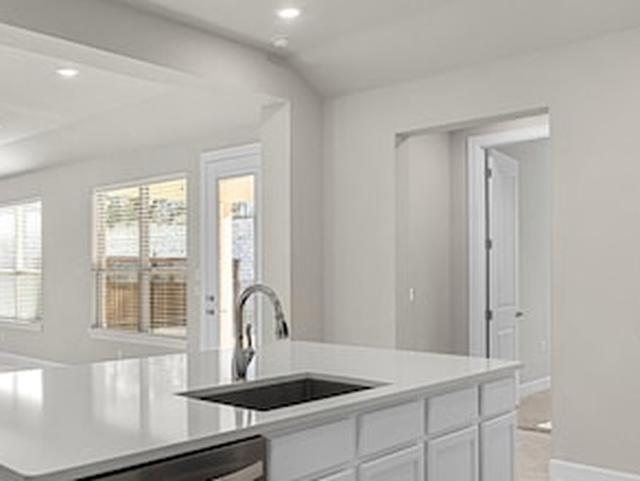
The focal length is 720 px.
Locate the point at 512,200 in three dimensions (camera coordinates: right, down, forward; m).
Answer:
(1.82, -0.38, 7.55)

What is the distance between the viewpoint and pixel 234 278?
693 centimetres

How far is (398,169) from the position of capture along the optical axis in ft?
17.9

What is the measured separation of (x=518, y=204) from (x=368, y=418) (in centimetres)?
577

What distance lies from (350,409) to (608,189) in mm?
2866

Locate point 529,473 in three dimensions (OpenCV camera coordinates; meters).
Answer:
(1.27, 1.47, 4.78)

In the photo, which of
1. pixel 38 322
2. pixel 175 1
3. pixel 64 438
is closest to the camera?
pixel 64 438

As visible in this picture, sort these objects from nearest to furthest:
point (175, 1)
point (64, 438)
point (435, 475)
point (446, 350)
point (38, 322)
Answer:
point (64, 438) < point (435, 475) < point (175, 1) < point (446, 350) < point (38, 322)

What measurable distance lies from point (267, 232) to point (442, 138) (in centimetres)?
185

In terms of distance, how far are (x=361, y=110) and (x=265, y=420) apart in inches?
155

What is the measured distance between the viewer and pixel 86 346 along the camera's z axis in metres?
8.26

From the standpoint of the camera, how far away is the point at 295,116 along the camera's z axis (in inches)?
217

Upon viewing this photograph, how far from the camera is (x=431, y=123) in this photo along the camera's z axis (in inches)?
208

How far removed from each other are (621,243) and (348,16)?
82.2 inches

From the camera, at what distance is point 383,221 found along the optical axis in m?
5.47

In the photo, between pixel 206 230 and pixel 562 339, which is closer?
pixel 562 339

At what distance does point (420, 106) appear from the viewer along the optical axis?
5.31 metres

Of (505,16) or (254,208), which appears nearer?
(505,16)

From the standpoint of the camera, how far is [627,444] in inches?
176

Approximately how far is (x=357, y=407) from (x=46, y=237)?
747 cm

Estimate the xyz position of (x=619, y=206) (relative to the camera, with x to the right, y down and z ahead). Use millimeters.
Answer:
(1665, -185, 4522)

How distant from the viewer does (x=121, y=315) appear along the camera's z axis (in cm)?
794

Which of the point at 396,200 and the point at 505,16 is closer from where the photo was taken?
the point at 505,16
